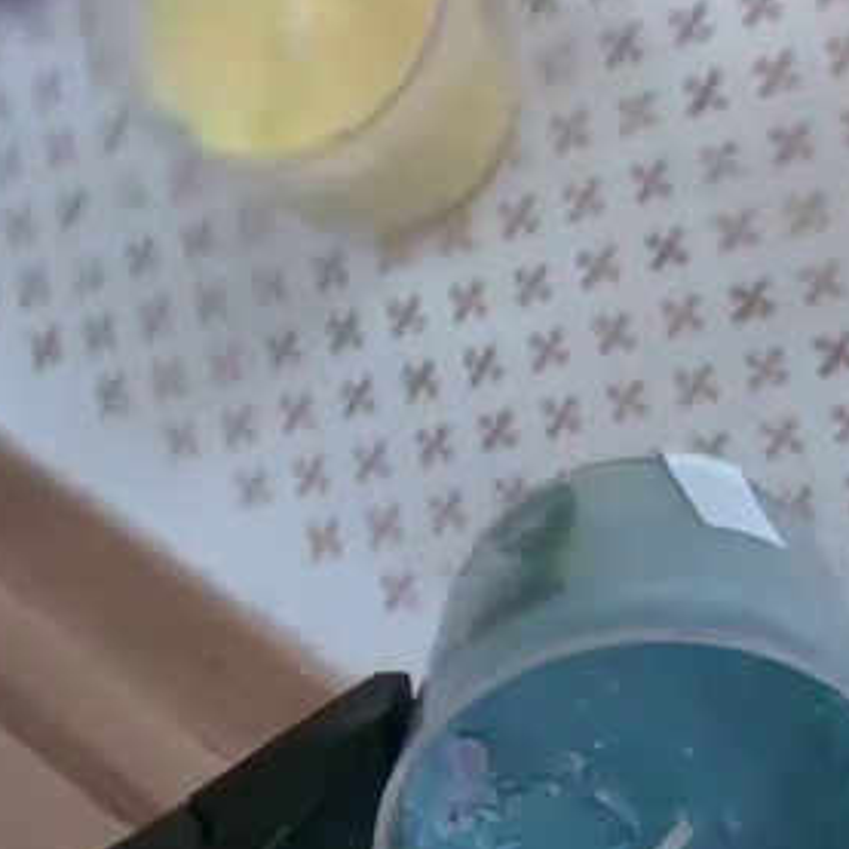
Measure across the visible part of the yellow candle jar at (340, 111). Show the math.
True size ≈ 5.2 cm
Edges: (154, 111), (513, 111)
Size in the image = 513 - 154 = 359 px
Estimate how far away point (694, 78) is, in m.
0.16
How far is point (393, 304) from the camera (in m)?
0.17
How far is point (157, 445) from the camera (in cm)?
18.5
